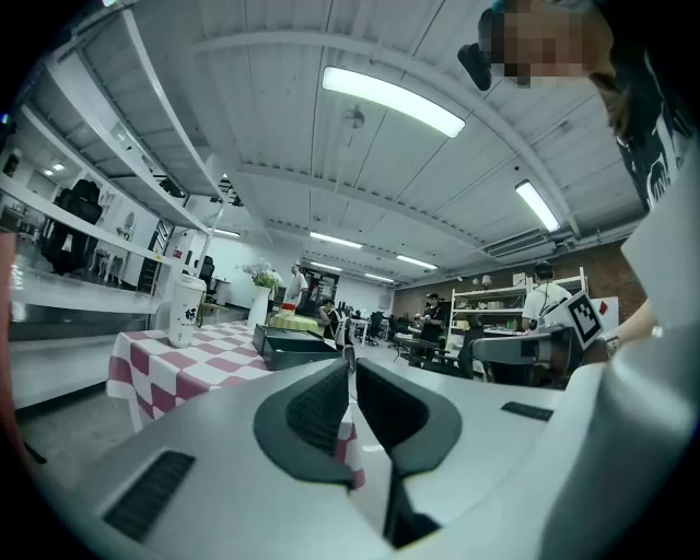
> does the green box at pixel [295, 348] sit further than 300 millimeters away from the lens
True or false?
True
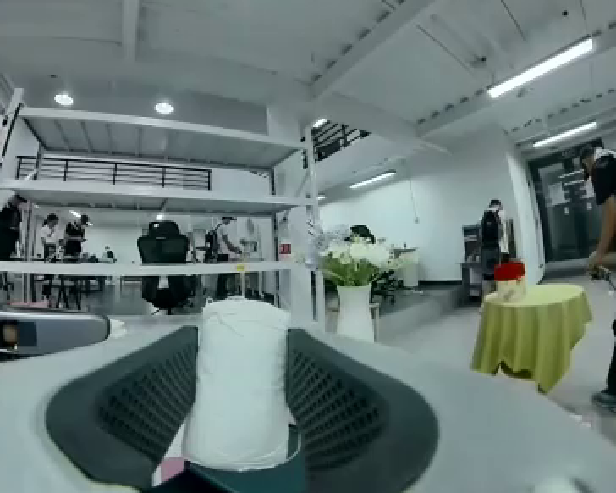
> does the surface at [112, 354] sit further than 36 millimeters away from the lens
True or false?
True
